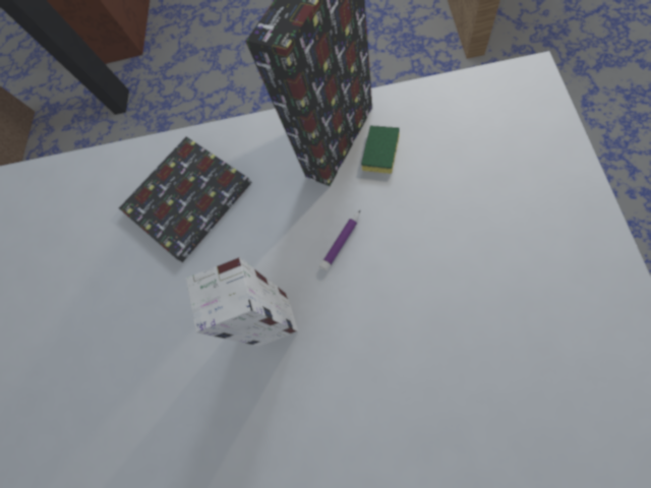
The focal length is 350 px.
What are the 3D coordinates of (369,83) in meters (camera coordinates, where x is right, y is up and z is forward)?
(0.082, 0.298, 0.654)

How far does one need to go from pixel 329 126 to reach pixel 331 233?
0.186 meters

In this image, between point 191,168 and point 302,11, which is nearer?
point 302,11

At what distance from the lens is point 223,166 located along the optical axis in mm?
711

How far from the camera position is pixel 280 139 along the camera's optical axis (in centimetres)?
73.6

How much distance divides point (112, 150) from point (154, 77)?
1.258m

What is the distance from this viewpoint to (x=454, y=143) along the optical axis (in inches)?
25.98

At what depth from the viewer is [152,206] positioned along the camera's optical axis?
0.707 m

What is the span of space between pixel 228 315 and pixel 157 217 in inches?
15.54

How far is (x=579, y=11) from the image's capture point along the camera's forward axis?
1.487 meters

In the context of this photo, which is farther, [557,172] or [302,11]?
[557,172]

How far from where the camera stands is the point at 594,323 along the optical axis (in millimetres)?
516

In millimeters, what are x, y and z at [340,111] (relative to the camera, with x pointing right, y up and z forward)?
(25, 221, 584)

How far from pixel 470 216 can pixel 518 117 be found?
223 millimetres

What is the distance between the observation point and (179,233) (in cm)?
67.4

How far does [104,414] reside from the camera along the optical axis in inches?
23.60

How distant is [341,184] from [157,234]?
37.0 cm

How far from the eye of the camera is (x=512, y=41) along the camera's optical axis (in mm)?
1495

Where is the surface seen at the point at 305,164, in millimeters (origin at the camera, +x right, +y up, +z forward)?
(-36, 144, 635)

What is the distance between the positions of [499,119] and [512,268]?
0.292 meters

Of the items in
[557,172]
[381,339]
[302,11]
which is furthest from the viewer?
[557,172]

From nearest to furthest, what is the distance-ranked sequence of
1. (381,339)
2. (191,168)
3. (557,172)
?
(381,339) → (557,172) → (191,168)

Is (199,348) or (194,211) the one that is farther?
(194,211)
